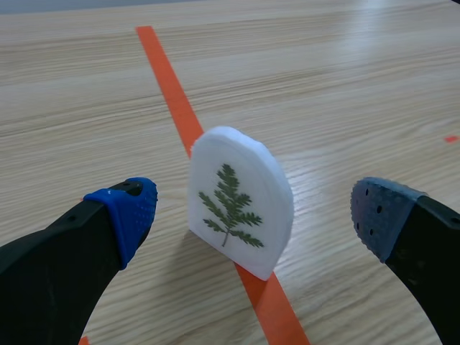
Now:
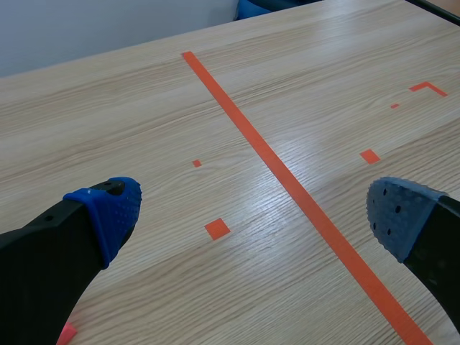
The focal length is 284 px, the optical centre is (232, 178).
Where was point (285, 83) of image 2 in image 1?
[280, 83]
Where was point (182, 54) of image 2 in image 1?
[137, 29]
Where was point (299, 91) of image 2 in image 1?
[299, 98]
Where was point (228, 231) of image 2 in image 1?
out of view
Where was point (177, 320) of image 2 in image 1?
out of view
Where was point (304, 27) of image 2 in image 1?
[320, 16]
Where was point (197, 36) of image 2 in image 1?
[168, 9]
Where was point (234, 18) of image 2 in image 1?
hidden
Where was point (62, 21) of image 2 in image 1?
out of view
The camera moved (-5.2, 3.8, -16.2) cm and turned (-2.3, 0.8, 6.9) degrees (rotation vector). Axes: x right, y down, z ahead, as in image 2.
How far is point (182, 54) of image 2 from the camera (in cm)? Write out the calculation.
Match in image 1: (137, 29)
Lens distortion: small
Without the rotation = (137, 29) rotated by (2.3, -0.8, -6.9) degrees = (112, 27)
Parallax in x = 112 - 182 = -70 px
Pixels from centre = 112 - 232 = -120 px
Depth = (focal length × move right - pixels from centre × move ahead) / parallax = (284 × (-5.2) - (-120) × (-16.2)) / (-70) = (-1476.8 - 1944) / (-70) = -3420.8 / (-70) = 48.9 cm
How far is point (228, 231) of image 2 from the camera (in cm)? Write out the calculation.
Match in image 1: out of view, so can't triangulate
Depth ≈ 29.2 cm
